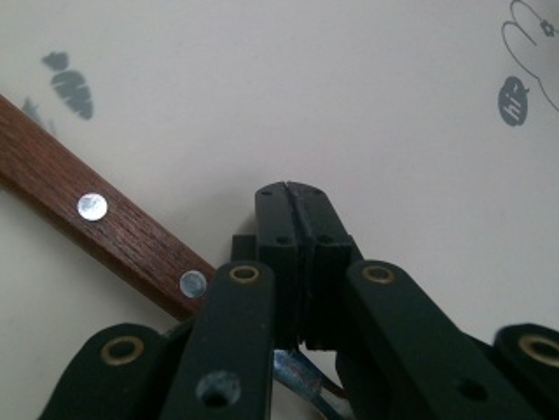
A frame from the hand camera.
Range to the riveted brown handle at x=42, y=175? Tell me briefly.

Close to 8.2 centimetres.

I'm trying to tell which is farther from the camera, point x=537, y=116 or point x=86, y=328. Tell me briefly.

Point x=537, y=116, by depth.

quick q: point x=320, y=175 farther from cam than point x=133, y=184?

Yes

distance the riveted brown handle at x=42, y=175 and point x=320, y=175
Tell me briefly.

~8.1 centimetres

Please report the distance between the lens and point x=351, y=382. Tell me briefly.

Depth: 7.6 centimetres.

Check whether the distance from the camera to point x=341, y=349 is below 6 centimetres.

No

Work out how far point x=535, y=193 is from the camera's viewpoint. Tell me briefly.

It's roughly 17.8 centimetres from the lens.

In the actual world, point x=351, y=382 is how far from point x=537, y=116? Tell me briefly.

It comes to 18.2 centimetres.

